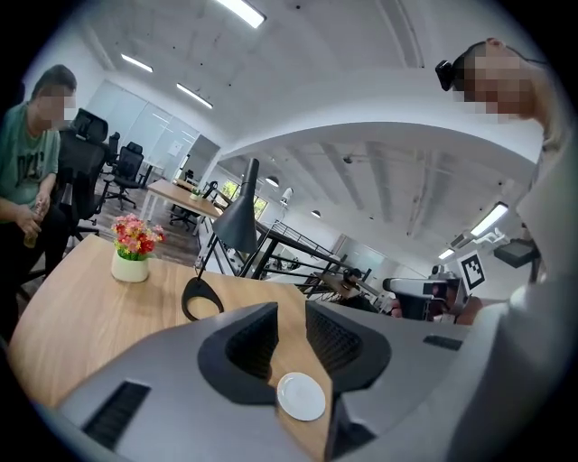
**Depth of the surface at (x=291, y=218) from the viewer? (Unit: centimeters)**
approx. 724 cm

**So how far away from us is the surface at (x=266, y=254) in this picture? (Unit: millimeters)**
approx. 1332 mm

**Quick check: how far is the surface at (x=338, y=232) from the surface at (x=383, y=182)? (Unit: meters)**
approx. 3.37 m

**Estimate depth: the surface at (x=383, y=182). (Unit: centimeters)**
approx. 314 cm

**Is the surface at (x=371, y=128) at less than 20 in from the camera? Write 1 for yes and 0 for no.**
0

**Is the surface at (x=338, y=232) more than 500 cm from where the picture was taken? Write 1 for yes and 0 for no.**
1

